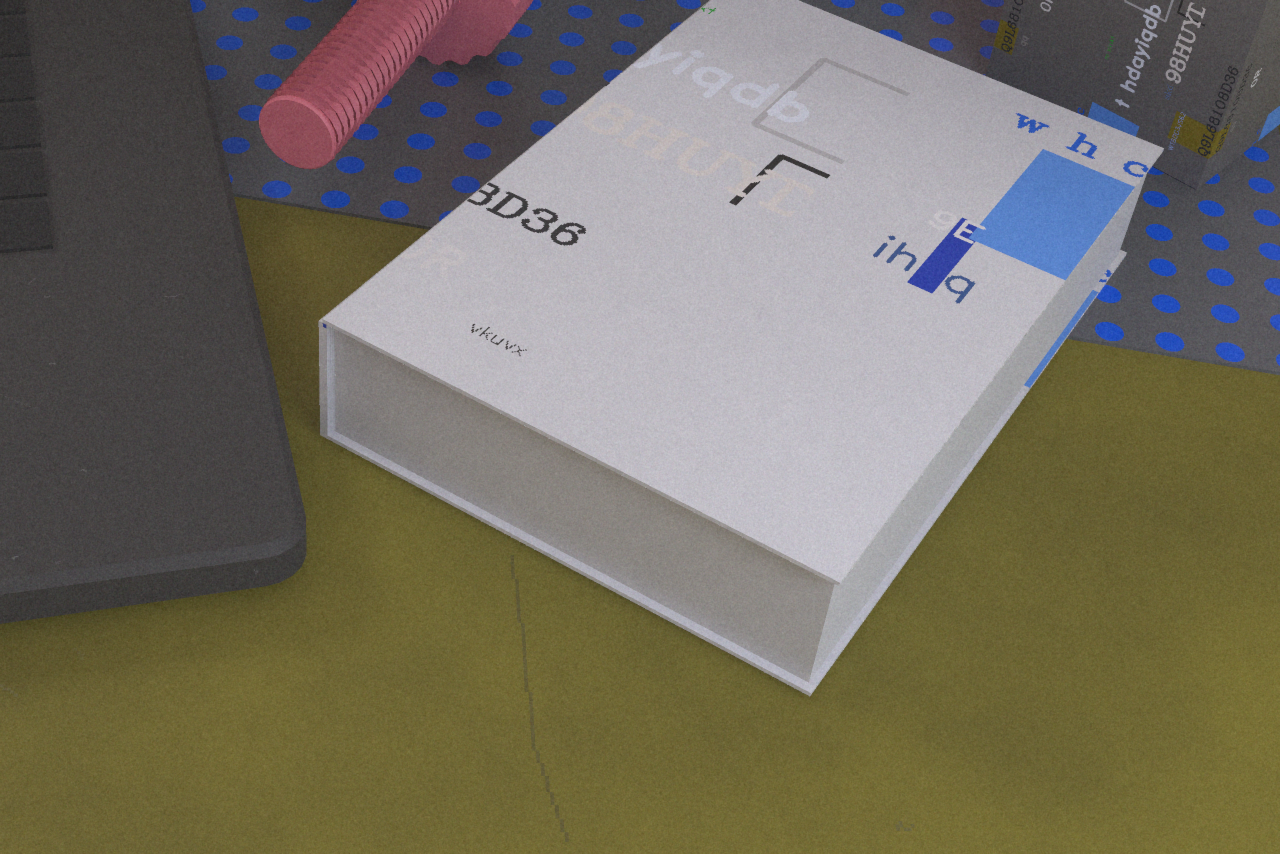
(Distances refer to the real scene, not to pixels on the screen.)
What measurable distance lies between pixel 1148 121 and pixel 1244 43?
0.036 metres

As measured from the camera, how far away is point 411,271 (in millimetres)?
396

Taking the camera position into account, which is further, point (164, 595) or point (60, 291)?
point (60, 291)

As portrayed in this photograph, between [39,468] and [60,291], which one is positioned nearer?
[39,468]

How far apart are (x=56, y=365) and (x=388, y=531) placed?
0.077m

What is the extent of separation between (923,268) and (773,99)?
0.066 metres

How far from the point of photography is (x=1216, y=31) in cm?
47.8

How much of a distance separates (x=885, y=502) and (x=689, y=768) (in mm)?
62

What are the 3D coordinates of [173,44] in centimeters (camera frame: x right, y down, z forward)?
(-11.7, -9.6, 48.2)

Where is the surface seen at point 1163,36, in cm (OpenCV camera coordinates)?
(13.3, -9.9, 48.8)

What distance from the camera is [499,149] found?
485 millimetres

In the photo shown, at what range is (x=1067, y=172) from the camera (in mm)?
447

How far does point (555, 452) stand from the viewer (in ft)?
1.217

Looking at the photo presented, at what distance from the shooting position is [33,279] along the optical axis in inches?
16.27

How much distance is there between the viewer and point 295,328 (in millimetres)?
430

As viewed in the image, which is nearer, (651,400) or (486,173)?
(651,400)

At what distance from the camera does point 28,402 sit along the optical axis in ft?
1.268

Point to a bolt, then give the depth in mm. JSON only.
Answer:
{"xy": [373, 67], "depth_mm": 455}
